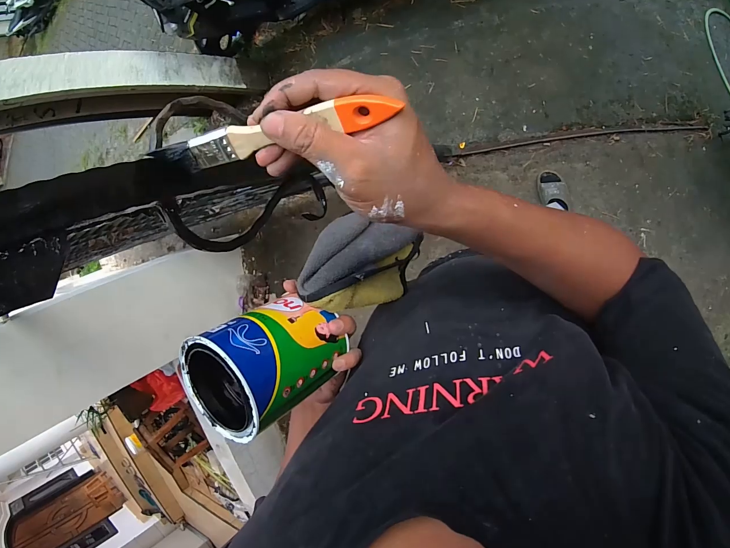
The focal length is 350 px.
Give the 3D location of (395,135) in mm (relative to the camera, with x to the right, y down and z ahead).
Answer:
(18, -74, 179)

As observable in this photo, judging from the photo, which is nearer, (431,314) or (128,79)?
(431,314)

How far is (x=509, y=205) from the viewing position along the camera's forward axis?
0.725 ft

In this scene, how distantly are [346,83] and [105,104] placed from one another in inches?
57.48

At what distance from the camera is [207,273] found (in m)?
1.53

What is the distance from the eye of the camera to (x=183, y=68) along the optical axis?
1262 millimetres

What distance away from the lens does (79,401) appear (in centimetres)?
106.2

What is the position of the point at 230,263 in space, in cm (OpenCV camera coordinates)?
(-64.3, -5.0, 161.7)

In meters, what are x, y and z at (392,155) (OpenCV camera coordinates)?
(0.016, -0.062, 0.179)

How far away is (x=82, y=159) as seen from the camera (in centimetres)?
328.3

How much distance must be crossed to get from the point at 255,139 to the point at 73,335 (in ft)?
4.51

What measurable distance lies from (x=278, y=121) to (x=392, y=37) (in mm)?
1609

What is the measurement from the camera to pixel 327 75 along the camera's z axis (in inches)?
6.67

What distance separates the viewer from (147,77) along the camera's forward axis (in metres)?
1.09

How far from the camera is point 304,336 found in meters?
0.29

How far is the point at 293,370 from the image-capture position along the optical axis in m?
0.27

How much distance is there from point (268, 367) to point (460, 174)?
4.131ft

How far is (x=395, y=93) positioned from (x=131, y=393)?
95.74 inches

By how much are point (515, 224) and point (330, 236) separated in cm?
20.1
